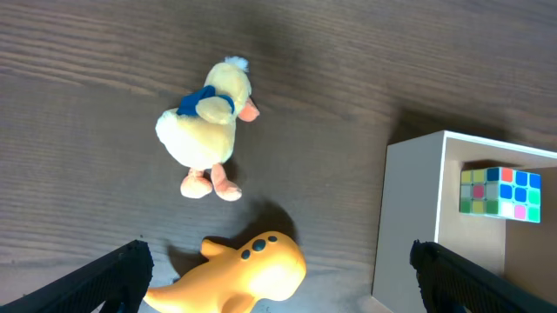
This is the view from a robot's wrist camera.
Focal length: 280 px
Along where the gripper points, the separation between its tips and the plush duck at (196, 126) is 17.8 cm.
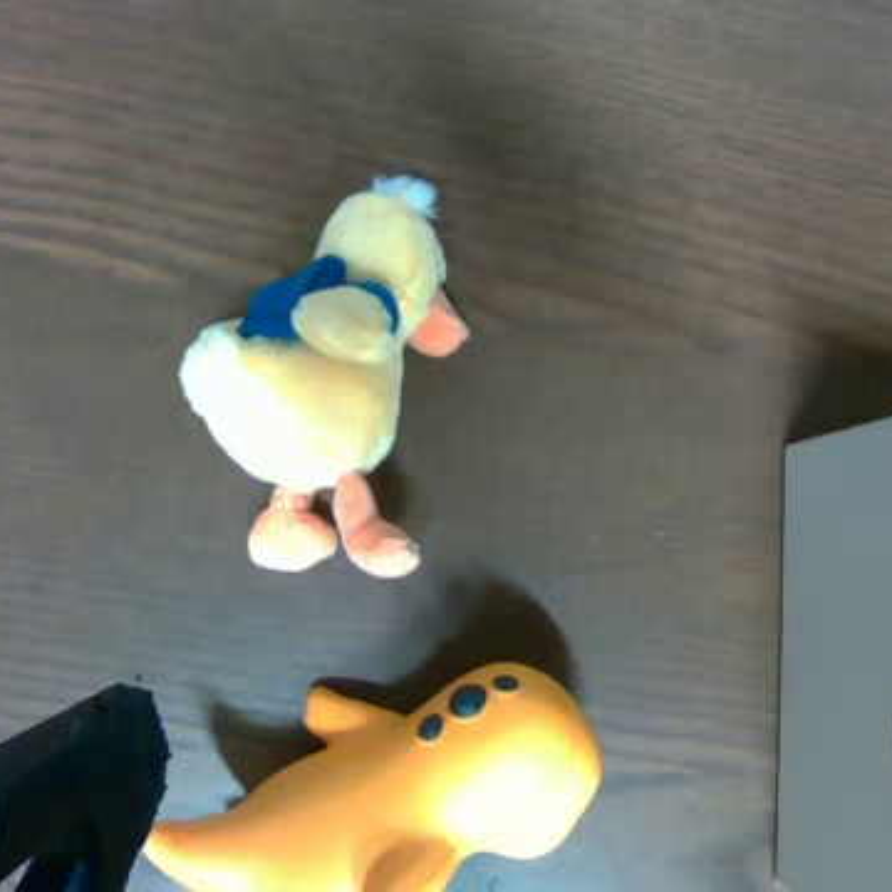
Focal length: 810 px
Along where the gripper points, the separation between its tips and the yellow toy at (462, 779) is 11.7 cm.
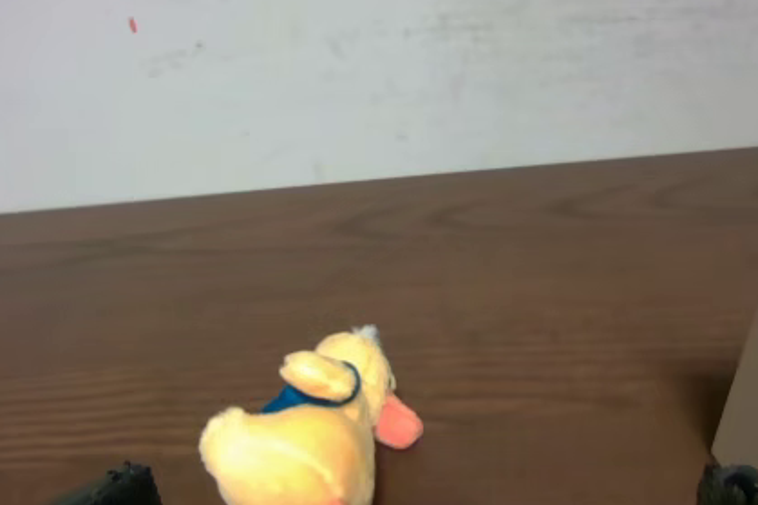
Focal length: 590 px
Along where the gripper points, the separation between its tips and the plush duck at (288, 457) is 11.7 cm.
